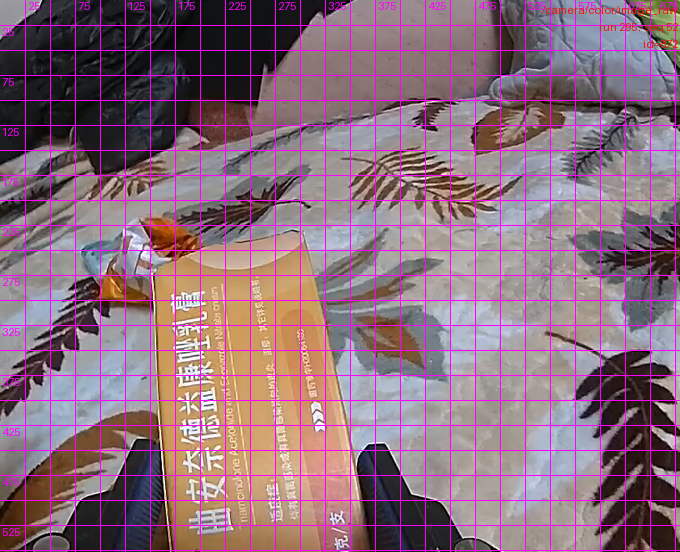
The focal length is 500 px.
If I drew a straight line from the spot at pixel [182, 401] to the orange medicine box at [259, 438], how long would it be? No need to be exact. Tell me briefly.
Around 0.02 m.

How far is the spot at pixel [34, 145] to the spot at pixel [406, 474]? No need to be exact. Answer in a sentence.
It's about 0.72 m.

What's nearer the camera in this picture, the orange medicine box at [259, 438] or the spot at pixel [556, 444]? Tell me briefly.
The orange medicine box at [259, 438], I think.

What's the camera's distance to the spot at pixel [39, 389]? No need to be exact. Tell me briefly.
About 0.29 m.

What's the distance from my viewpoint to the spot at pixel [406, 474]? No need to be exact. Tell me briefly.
Approximately 0.21 m.

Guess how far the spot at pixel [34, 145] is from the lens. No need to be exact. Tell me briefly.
Around 0.64 m.

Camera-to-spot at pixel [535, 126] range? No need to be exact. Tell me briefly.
0.52 m or so.

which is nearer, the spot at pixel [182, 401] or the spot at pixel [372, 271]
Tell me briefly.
The spot at pixel [182, 401].

